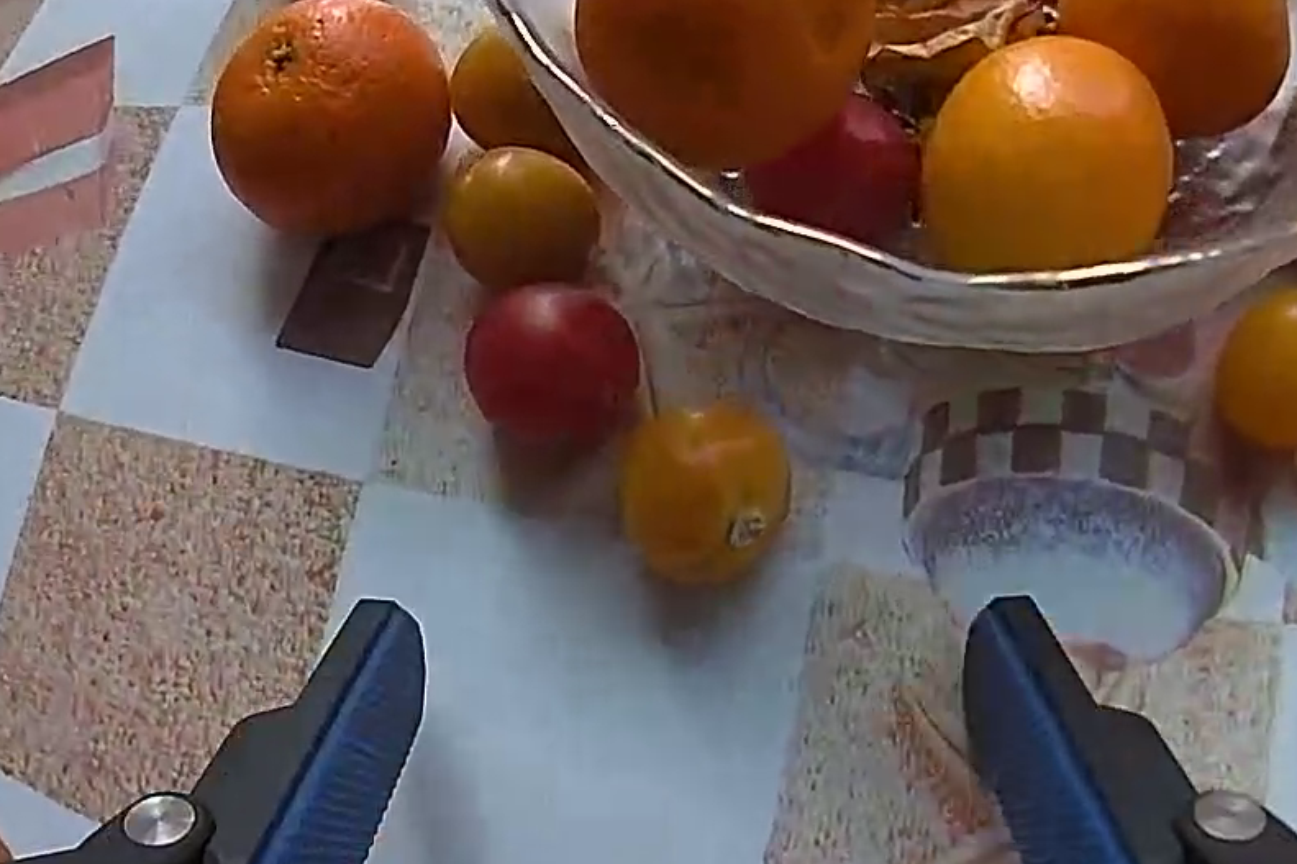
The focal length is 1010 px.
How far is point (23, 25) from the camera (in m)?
0.196
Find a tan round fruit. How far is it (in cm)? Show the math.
Location: (518, 215)
Edge pixels: (444, 225), (597, 207)
Apparent span = sqrt((597 - 444)^2 + (225 - 207)^2) = 154 px
True span: about 2.2 cm
Distance = focal length * true span / apparent span = 1010 * 2.2 / 154 = 14.4 cm
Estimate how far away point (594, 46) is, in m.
0.106
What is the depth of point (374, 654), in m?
0.103
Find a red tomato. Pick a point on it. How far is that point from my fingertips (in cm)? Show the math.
Where the fingertips would meet: pixel (699, 639), depth: about 12.9 cm
Red tomato: pixel (555, 363), depth: about 12.7 cm
Ahead = object depth - fingertip depth = 12.7 - 12.9 = -0.2 cm
Right of the fingertips: about -1.8 cm
Down from the fingertips: about -3.6 cm
Total distance = sqrt(ahead^2 + right^2 + down^2) = sqrt((-0.2)^2 + (-1.8)^2 + (-3.6)^2) = 4.0 cm
